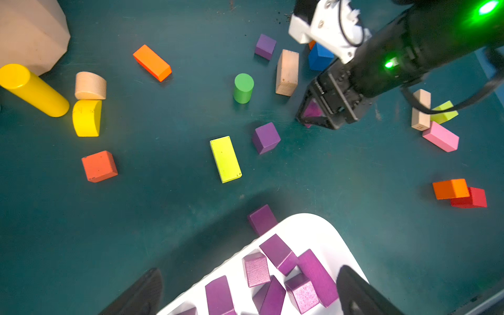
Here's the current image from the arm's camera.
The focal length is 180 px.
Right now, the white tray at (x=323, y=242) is 0.18 meters from the gripper tips.
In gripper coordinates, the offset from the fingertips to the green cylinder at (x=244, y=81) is 0.01 meters to the left, 0.08 meters up and 0.23 meters forward.
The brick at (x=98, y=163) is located 0.24 meters from the end effector's fingertips.
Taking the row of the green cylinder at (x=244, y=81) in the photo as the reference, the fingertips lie below it.
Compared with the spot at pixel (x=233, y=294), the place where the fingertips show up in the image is higher.
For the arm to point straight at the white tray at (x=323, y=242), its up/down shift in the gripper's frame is 0.10 meters down.
